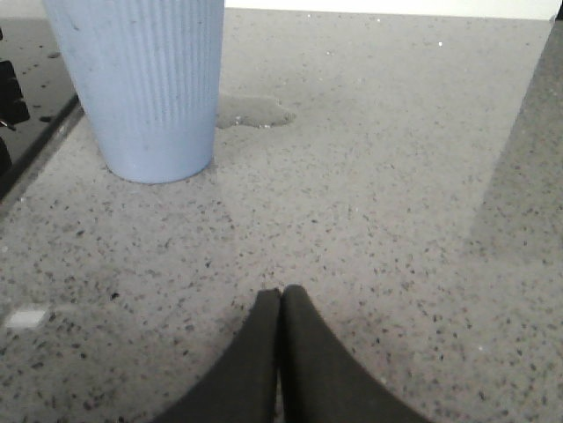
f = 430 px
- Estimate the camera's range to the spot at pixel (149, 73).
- 17.3 centimetres.
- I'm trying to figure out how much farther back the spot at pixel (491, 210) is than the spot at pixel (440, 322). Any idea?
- 5.5 centimetres.
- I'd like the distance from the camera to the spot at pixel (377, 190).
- 21.8 centimetres.
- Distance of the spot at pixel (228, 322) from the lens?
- 15.0 centimetres.
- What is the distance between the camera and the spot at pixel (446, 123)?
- 28.2 centimetres.
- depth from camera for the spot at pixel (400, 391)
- 13.3 centimetres.
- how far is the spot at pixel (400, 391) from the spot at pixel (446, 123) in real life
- 19.7 centimetres.
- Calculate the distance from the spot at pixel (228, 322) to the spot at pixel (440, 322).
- 7.6 centimetres.
